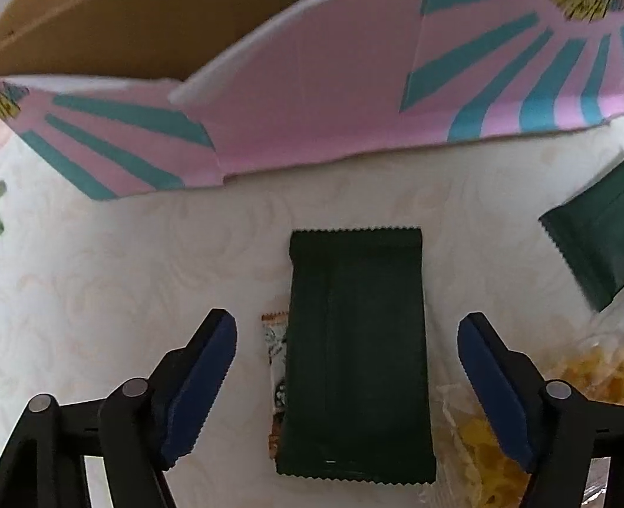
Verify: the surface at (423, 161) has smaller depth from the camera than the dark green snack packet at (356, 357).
Nope
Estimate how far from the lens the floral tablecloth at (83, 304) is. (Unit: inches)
Depth: 5.9 inches.
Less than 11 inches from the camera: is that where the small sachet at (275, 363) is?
Yep
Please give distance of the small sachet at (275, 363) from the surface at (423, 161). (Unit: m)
It comes to 0.107 meters.
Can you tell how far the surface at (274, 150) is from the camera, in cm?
It's about 14.5 centimeters away.
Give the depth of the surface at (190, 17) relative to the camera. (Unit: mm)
I'd say 80 millimeters.
